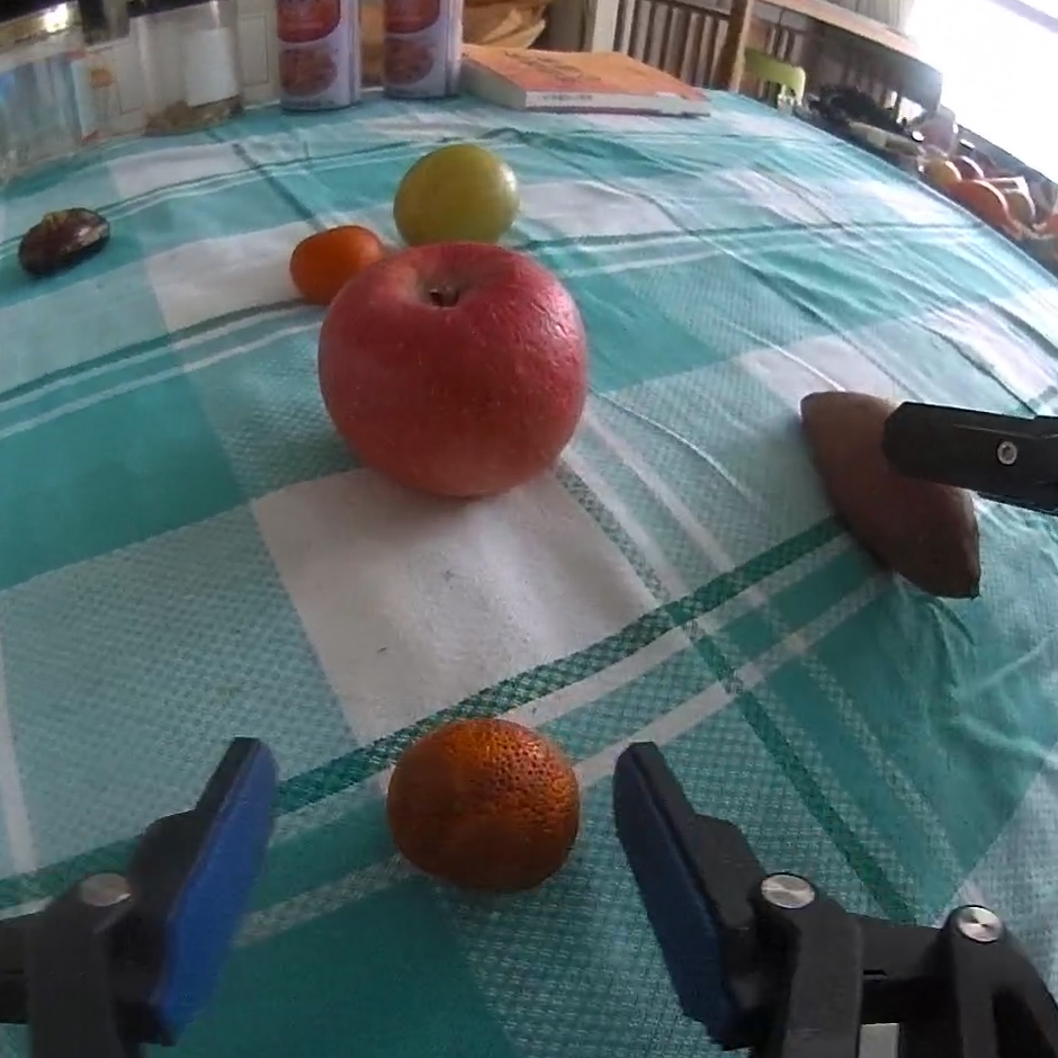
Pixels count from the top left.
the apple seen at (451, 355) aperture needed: 6.2 cm
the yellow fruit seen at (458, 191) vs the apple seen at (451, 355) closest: The apple
